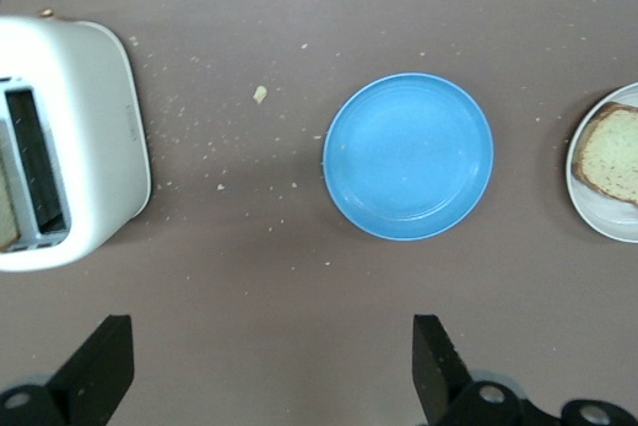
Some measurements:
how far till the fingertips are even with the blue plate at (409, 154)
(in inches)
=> About 16.1 in.
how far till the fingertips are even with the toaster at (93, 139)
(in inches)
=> About 10.4 in.
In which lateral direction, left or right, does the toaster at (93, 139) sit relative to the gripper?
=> Left.
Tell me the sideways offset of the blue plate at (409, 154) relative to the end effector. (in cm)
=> 13.5 cm to the right.
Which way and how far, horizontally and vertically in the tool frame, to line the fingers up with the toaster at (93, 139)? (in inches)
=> 7.0 in to the left / 1.8 in up.
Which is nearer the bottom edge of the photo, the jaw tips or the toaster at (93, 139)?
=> The jaw tips.
